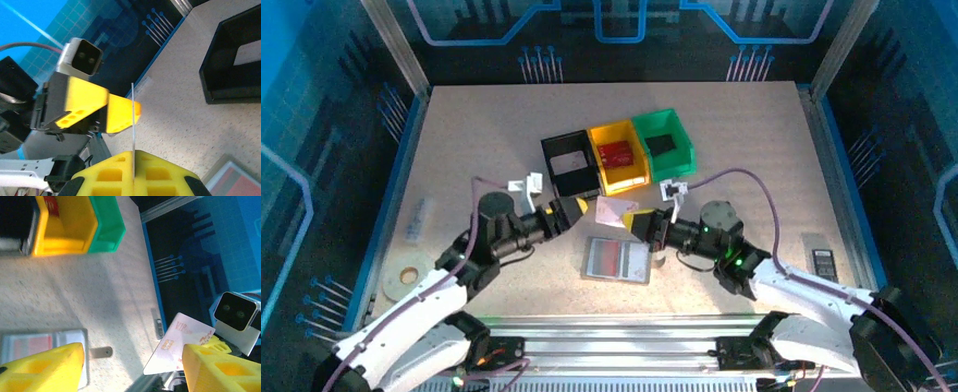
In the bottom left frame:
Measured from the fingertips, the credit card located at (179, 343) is sixty-one millimetres away.
